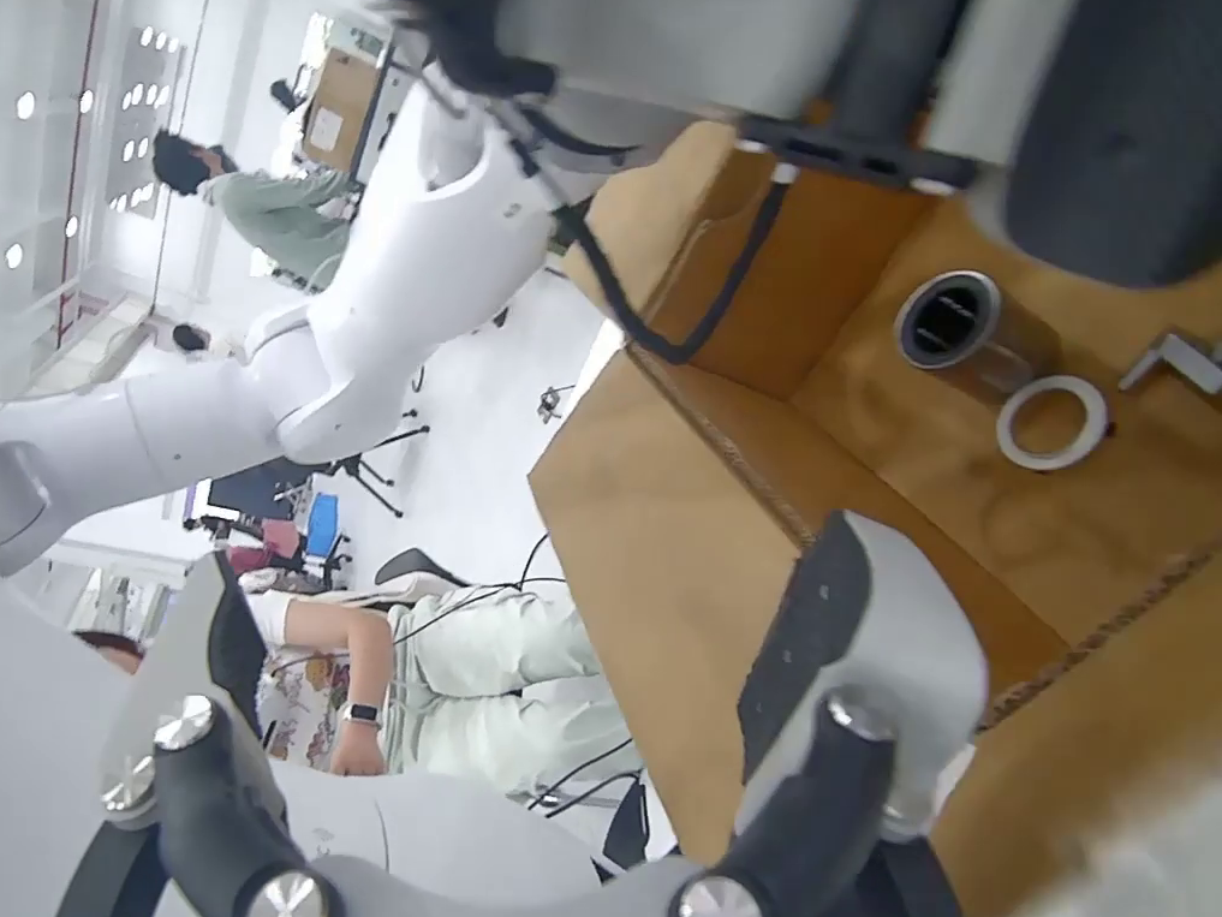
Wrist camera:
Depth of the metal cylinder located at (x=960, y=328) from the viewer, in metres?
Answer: 0.283 m
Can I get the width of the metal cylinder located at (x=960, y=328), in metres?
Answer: 0.047 m
